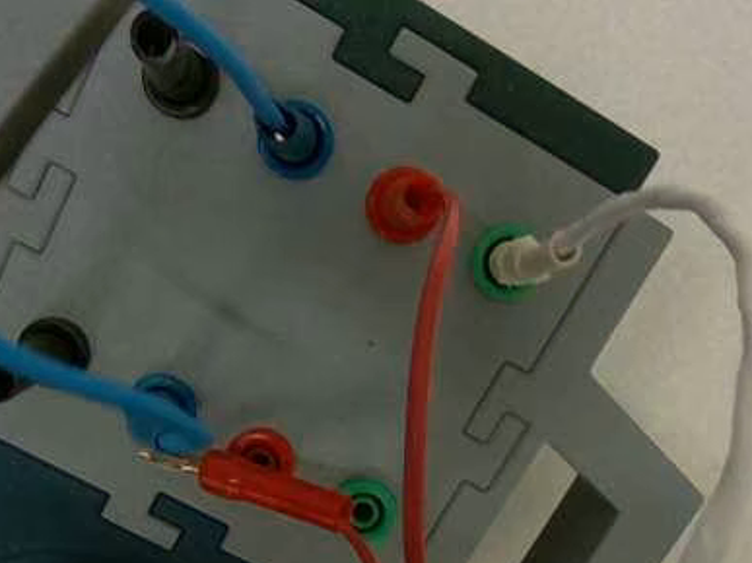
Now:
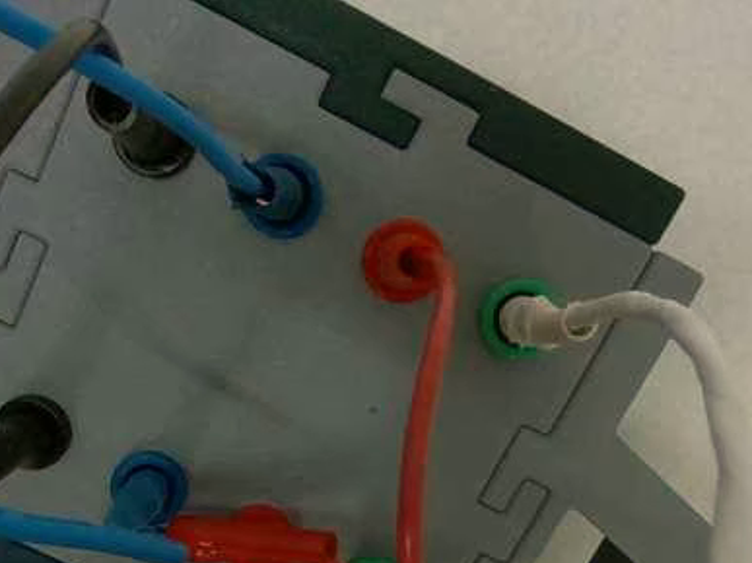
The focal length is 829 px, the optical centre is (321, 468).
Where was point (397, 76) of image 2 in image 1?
[404, 35]
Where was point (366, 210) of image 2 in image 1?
[372, 156]
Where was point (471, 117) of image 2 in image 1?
[469, 76]
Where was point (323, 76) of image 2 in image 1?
[338, 31]
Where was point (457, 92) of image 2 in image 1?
[458, 52]
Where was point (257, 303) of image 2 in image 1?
[268, 239]
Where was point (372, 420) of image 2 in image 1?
[369, 352]
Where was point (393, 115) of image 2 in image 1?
[400, 70]
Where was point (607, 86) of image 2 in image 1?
[592, 64]
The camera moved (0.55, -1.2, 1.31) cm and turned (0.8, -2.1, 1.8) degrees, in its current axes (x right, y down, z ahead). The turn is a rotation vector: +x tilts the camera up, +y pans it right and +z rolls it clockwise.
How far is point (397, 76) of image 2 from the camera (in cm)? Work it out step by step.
In image 1: (404, 35)
Lens distortion: small
Corrected for the turn = (404, 35) rotated by (-0.8, 2.1, -1.8) degrees = (421, 45)
Parallax in y = 45 − 76 = -31 px
Pixels from centre = 45 − 468 = -423 px
Depth = (focal length × move down − pixels from centre × move ahead) ÷ parallax = (829 × (-1.2) − (-423) × 1.31) ÷ (-31) = (-994.8 − (-554.13)) ÷ (-31) = -440.67 ÷ (-31) = 14.2 cm
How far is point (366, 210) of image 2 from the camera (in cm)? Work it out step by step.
In image 1: (372, 156)
Lens distortion: small
Corrected for the turn = (372, 156) rotated by (-0.8, 2.1, -1.8) degrees = (393, 166)
Parallax in y = 166 − 210 = -44 px
Pixels from centre = 166 − 468 = -302 px
Depth = (focal length × move down − pixels from centre × move ahead) ÷ parallax = (829 × (-1.2) − (-302) × 1.31) ÷ (-44) = (-994.8 − (-395.62)) ÷ (-44) = -599.18 ÷ (-44) = 13.6 cm
